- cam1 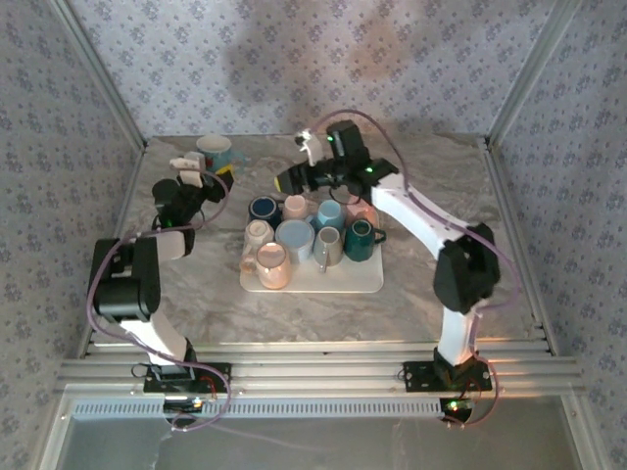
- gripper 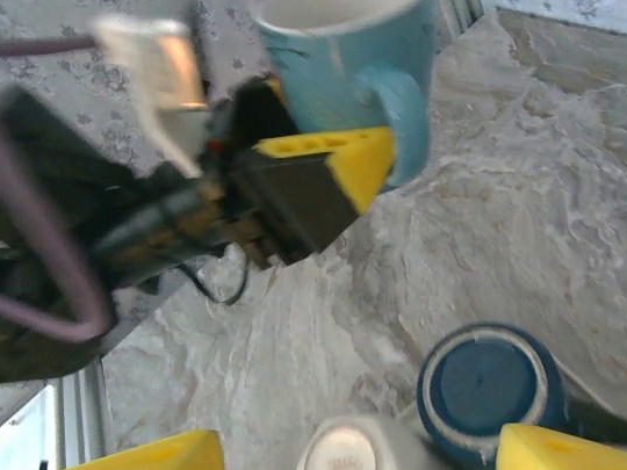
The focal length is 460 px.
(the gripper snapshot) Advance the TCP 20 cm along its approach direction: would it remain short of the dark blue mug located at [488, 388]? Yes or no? no
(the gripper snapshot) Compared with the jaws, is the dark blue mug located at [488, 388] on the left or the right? Hmm, right.
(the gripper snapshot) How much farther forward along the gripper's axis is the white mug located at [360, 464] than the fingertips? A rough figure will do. The white mug located at [360, 464]: 10 cm.
